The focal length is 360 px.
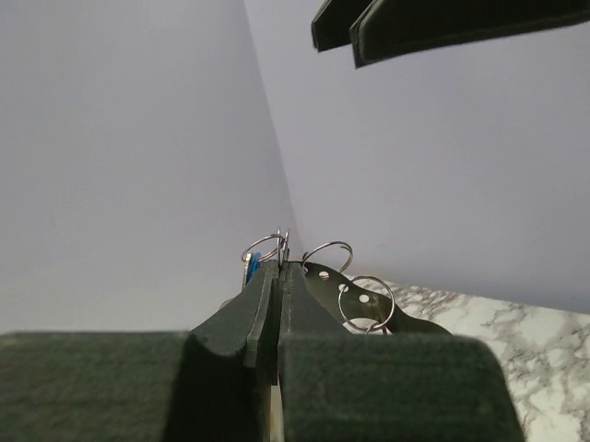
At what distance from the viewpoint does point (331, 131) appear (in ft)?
2.698

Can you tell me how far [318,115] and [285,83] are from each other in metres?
0.120

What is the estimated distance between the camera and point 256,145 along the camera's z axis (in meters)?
0.903

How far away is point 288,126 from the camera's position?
906 mm

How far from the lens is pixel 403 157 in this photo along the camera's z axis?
72.5 centimetres

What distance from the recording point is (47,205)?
60.2cm

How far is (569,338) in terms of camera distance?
521mm

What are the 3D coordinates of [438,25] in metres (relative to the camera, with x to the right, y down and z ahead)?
(0.050, -0.072, 0.129)

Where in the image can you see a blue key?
(251,268)

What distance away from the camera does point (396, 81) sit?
676mm

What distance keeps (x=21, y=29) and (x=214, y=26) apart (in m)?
0.369

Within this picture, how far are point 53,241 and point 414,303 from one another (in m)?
0.665

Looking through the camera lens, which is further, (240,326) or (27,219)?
(27,219)

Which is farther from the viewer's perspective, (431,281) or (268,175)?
(268,175)

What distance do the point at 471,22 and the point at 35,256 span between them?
69.3 cm

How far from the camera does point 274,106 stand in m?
0.914

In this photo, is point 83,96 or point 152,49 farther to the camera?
point 152,49

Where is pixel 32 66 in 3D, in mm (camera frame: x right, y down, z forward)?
(-430, -257, 578)
